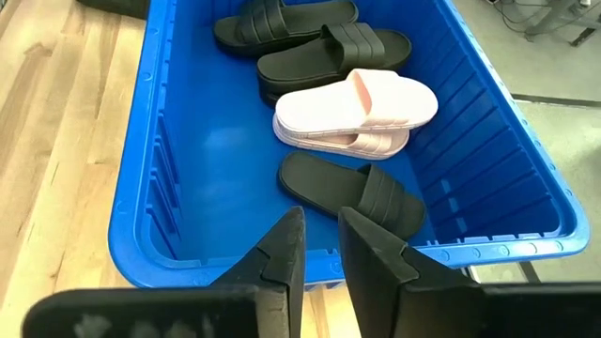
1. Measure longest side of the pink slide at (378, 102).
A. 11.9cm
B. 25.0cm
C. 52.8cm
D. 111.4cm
B. 25.0cm
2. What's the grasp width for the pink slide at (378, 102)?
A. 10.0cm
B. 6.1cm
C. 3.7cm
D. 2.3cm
A. 10.0cm
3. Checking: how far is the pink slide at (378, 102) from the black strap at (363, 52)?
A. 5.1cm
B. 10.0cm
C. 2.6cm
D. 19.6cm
B. 10.0cm
